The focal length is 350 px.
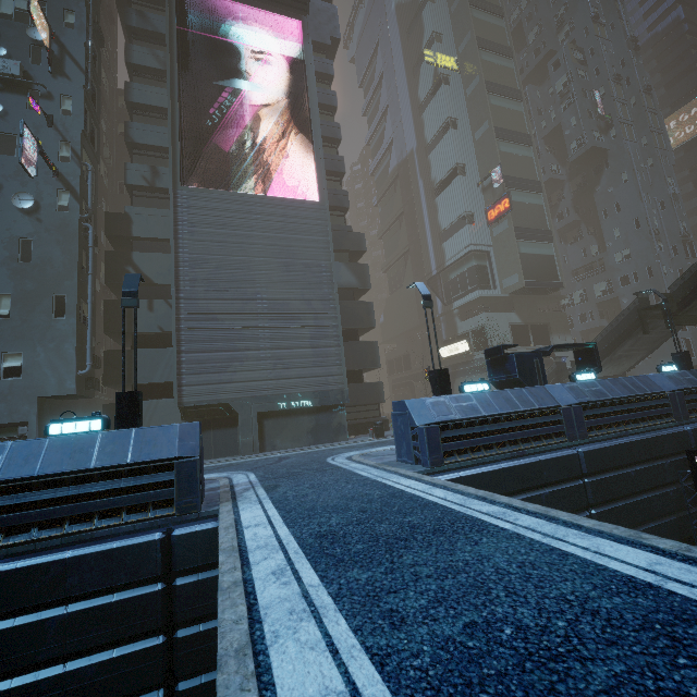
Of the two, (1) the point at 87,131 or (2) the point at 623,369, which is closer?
(1) the point at 87,131

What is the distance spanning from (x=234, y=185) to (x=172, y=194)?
2436 centimetres

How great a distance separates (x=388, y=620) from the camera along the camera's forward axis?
3188 mm

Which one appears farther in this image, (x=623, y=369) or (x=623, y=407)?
(x=623, y=369)

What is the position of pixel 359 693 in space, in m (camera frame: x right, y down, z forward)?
(0.08, 2.38, 2.41)

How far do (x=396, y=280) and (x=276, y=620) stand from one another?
53.5 m

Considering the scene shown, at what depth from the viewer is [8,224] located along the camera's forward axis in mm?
17922

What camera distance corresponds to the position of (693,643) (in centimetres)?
254

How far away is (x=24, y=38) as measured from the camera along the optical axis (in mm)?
19922

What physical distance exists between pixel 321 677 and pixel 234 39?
57006 mm

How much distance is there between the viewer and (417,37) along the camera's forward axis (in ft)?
149

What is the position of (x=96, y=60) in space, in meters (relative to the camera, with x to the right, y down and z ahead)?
(-17.26, -19.72, 23.86)

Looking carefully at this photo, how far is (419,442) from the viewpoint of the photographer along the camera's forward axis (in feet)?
33.9

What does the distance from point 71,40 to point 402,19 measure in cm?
4632

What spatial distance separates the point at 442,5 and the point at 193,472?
60.4 meters

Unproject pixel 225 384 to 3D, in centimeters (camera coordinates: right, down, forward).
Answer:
(-653, 194, 1858)

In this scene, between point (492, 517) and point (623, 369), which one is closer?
point (492, 517)

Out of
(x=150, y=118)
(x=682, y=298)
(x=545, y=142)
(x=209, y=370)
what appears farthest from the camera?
(x=545, y=142)

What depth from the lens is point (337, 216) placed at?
27.0 metres

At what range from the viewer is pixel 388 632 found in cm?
302

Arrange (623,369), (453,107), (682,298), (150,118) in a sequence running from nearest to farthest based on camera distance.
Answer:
(682,298) < (150,118) < (623,369) < (453,107)

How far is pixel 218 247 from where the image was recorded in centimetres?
1986

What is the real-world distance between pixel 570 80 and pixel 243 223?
164 ft
